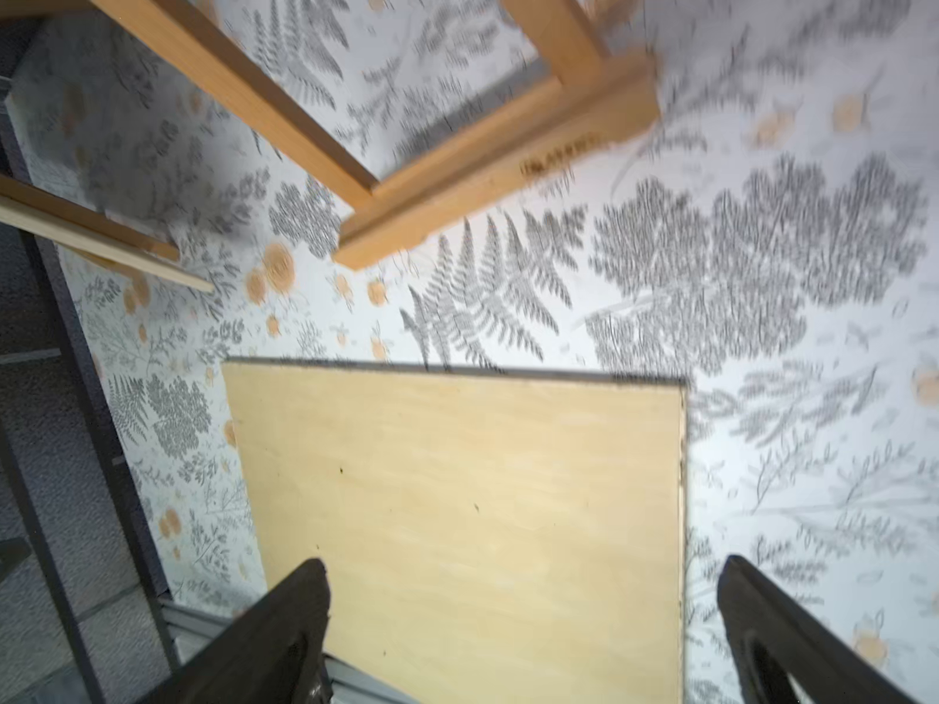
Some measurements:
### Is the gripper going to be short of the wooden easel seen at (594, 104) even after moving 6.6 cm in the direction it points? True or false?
true

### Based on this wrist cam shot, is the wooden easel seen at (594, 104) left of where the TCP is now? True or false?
false

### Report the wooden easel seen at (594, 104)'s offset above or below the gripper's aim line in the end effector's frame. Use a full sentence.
For the arm to point straight at the wooden easel seen at (594, 104), its up/down shift in the end effector's frame is 10.2 cm up.

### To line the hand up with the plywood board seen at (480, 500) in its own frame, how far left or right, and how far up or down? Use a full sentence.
To center the plywood board seen at (480, 500) on the tool axis, the gripper moves 3.0 cm to the left and 13.0 cm down.

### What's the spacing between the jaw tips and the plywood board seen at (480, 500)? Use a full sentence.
Measured from the fingertips, the plywood board seen at (480, 500) is 20.2 cm away.

